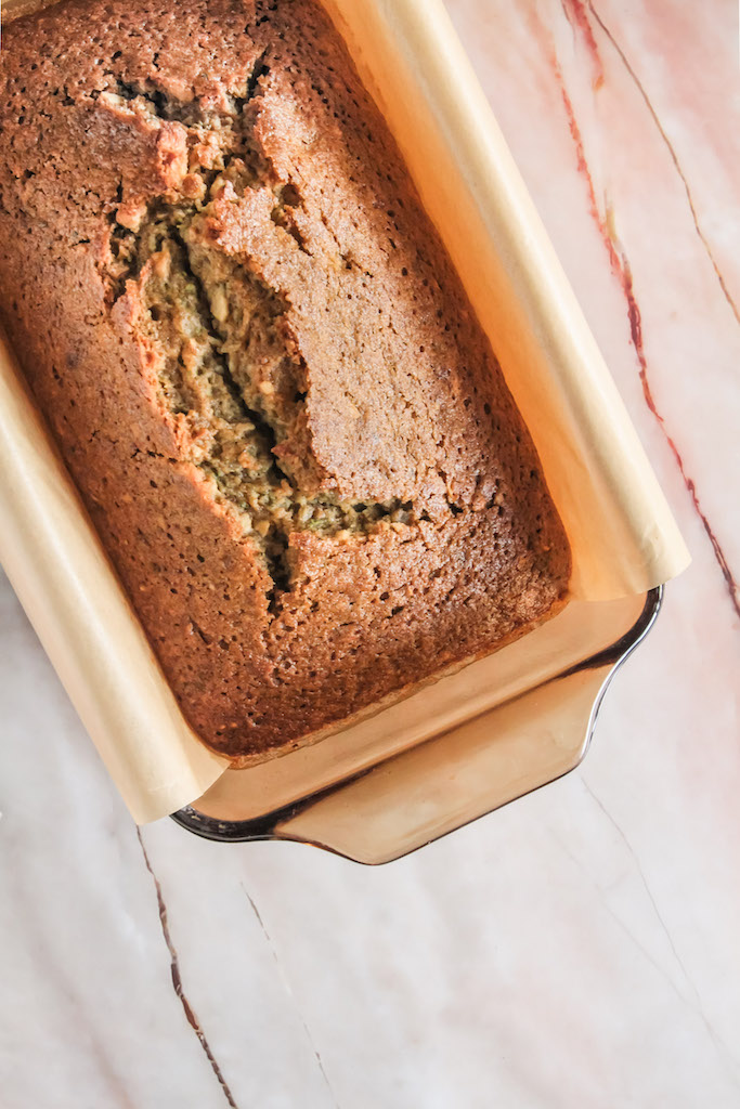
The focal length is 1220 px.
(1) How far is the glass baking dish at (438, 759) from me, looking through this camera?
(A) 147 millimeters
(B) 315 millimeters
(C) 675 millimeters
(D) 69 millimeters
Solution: B
